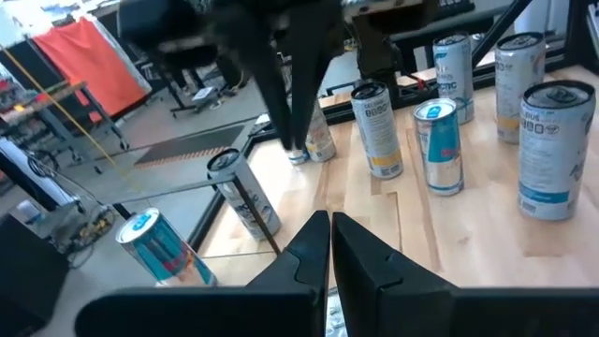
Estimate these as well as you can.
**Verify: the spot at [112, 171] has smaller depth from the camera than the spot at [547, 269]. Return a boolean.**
false

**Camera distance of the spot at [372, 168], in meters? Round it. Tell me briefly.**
0.52 m or so.

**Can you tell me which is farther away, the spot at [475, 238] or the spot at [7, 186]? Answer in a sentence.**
The spot at [7, 186] sits farther back.

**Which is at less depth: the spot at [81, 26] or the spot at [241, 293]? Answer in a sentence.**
The spot at [241, 293] is closest.

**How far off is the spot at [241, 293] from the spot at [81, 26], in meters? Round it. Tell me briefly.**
Roughly 6.04 m.

